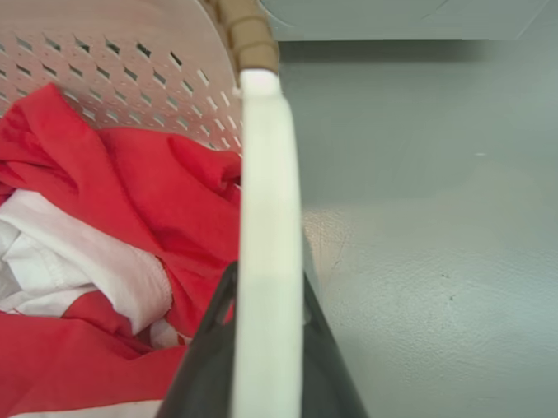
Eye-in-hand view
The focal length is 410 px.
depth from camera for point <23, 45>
17.2 centimetres
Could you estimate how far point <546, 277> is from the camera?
23.6 centimetres
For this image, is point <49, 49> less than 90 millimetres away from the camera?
No
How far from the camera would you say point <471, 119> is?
26.1 centimetres
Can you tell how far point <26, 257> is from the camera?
17.6 centimetres
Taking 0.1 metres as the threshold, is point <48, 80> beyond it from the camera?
Yes
